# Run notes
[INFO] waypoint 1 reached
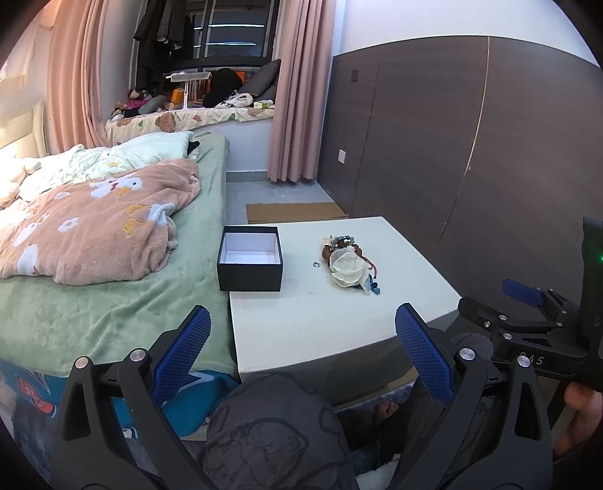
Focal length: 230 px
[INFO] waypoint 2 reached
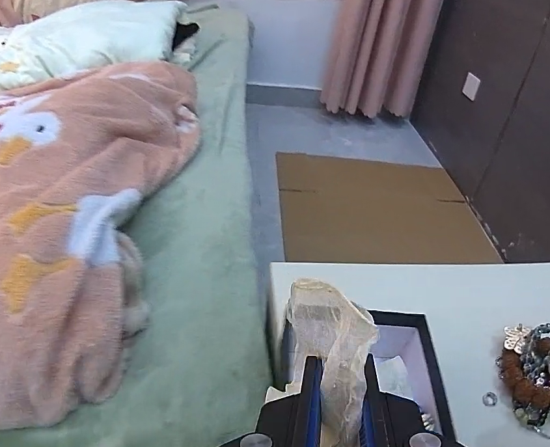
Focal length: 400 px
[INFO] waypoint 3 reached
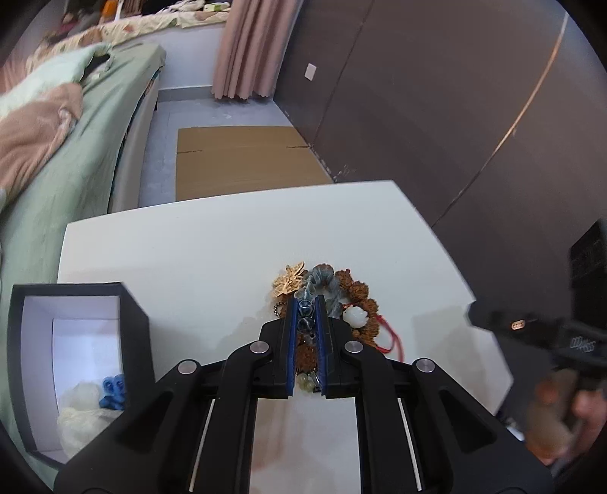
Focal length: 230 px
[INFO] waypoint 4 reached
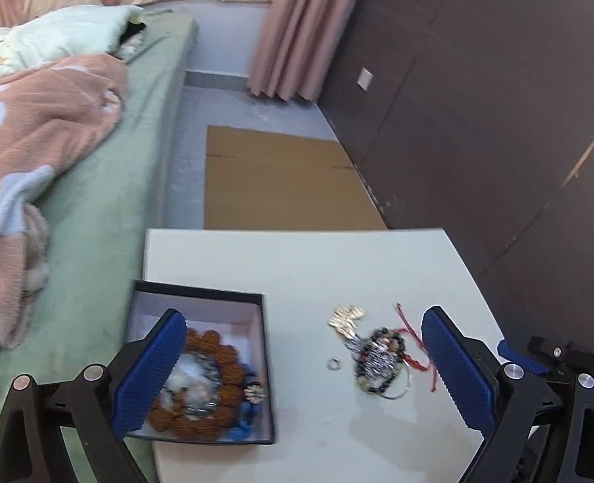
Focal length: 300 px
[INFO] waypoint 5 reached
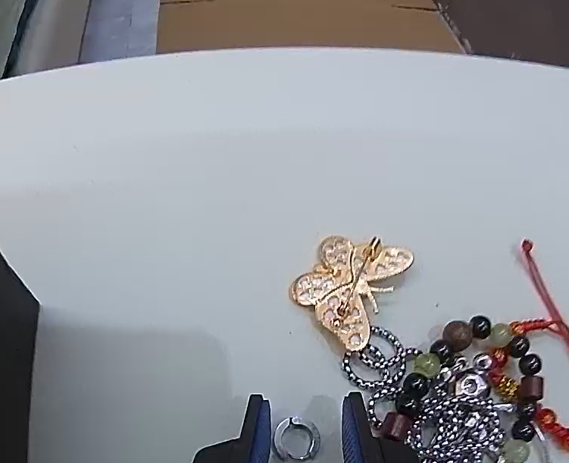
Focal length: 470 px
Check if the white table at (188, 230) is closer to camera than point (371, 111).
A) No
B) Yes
B
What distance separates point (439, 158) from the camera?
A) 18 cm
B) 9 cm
A
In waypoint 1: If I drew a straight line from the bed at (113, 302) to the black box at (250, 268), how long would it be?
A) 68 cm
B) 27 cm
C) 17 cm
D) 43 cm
B
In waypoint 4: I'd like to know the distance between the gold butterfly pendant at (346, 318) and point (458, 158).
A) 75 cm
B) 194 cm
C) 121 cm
A
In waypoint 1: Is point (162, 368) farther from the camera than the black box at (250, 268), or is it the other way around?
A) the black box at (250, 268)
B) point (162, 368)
A
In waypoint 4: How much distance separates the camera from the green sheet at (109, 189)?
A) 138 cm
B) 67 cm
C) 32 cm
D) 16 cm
C
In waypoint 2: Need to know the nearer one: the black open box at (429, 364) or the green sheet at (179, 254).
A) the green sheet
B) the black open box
B
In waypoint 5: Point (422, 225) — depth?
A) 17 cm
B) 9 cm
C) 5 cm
A
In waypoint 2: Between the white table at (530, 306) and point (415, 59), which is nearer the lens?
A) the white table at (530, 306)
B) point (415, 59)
A
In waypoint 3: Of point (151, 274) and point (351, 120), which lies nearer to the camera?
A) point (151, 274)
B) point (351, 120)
A
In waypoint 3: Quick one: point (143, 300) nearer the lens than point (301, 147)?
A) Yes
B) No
A
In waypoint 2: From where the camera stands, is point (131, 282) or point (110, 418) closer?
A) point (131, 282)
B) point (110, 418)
B
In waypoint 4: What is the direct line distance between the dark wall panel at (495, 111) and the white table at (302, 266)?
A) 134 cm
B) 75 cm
B
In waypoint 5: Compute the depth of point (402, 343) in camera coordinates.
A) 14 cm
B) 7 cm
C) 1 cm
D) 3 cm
A
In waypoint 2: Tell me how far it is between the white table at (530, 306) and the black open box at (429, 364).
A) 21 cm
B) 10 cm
A
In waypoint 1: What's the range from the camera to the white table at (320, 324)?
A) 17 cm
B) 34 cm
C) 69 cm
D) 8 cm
B
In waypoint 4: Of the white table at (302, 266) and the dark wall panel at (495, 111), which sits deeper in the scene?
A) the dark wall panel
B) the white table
A
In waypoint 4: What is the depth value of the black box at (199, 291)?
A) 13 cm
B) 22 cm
B
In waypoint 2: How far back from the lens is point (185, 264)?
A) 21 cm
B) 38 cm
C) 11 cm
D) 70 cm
B
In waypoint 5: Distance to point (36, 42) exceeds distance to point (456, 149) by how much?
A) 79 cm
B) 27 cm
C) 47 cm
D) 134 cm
B
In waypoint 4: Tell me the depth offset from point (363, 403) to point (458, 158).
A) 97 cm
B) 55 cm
B
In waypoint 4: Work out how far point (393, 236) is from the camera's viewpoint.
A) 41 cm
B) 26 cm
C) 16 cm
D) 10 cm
A
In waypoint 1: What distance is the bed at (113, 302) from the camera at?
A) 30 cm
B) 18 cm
A
